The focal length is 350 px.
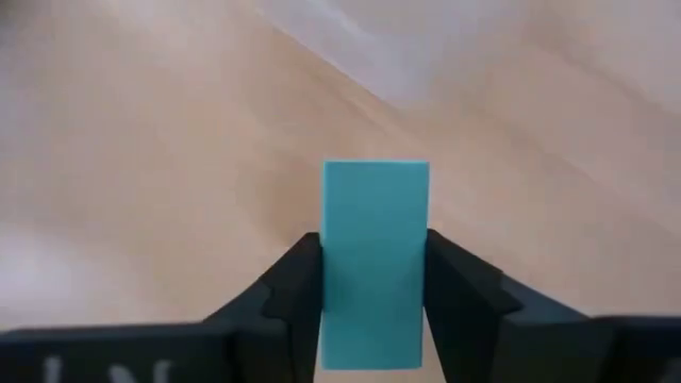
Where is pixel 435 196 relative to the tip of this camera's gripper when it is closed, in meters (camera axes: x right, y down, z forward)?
(0.041, -0.015, 0.074)

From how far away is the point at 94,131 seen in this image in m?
0.281

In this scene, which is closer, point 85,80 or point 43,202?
point 43,202

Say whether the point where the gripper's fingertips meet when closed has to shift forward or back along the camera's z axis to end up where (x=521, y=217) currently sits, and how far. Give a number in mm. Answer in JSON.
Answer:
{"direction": "forward", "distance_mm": 58}

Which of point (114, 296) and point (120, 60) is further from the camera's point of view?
point (120, 60)

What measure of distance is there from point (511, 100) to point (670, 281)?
0.347 feet

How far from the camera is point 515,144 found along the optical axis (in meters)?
0.177

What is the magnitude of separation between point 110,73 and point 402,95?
25.6 centimetres

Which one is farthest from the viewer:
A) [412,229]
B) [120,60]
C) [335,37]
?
[120,60]

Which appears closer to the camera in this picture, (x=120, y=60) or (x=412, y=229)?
(x=412, y=229)

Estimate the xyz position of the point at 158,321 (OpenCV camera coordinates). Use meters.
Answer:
(-0.115, 0.084, 0.217)

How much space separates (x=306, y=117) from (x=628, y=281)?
18.5 centimetres

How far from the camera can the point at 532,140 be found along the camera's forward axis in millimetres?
174

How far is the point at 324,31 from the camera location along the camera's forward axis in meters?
0.235

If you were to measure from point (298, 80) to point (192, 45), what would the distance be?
0.107 m

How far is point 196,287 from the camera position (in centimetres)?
21.5

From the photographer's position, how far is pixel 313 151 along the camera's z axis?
0.214 m

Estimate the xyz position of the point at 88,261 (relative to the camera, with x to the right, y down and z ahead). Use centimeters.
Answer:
(-18.2, 5.2, 24.7)

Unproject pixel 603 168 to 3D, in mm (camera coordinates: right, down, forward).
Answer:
(125, -10, 161)

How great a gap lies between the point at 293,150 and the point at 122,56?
0.645 feet

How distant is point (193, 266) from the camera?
21.9 centimetres

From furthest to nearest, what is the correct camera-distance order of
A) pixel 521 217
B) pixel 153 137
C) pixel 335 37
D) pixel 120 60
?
pixel 120 60 → pixel 153 137 → pixel 335 37 → pixel 521 217

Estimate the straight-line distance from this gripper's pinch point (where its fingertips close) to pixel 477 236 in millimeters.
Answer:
85

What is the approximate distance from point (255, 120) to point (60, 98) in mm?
210

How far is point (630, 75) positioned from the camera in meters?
0.167

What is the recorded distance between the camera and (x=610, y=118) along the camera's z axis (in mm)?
165

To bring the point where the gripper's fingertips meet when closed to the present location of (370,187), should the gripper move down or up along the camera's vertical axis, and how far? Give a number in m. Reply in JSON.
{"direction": "up", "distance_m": 0.019}
